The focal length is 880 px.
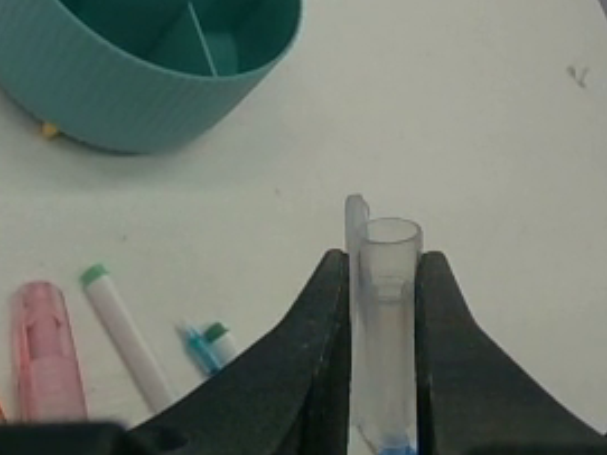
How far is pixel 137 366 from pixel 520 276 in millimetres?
291

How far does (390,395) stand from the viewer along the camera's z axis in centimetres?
15.0

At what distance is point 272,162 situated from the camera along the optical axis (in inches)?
20.89

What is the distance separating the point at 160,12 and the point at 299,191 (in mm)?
152

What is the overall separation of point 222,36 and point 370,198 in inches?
5.56

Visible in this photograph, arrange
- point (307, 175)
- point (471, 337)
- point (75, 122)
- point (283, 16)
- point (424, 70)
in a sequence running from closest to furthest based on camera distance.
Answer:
point (471, 337), point (75, 122), point (283, 16), point (307, 175), point (424, 70)

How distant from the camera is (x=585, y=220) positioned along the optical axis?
0.68m

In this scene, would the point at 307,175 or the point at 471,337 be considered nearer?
the point at 471,337

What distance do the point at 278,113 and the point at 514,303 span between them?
0.675ft

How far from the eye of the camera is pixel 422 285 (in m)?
0.13

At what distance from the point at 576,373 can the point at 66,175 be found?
0.36 metres

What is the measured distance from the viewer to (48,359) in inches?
15.78

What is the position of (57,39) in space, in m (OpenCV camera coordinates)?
(-0.106, -0.082, 0.392)

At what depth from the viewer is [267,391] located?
9.4 centimetres

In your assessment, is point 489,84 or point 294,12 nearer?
point 294,12

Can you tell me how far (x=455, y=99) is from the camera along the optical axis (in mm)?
654

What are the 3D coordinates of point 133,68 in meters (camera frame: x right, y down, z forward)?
(-0.073, -0.070, 0.390)

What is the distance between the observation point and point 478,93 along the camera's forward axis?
671mm

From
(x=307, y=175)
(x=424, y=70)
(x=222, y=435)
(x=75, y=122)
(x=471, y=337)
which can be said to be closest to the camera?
(x=222, y=435)

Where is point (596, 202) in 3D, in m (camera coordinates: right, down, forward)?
(0.241, -0.020, 0.695)

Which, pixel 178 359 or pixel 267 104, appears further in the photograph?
pixel 267 104

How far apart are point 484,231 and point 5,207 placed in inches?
12.52

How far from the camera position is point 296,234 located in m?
0.52
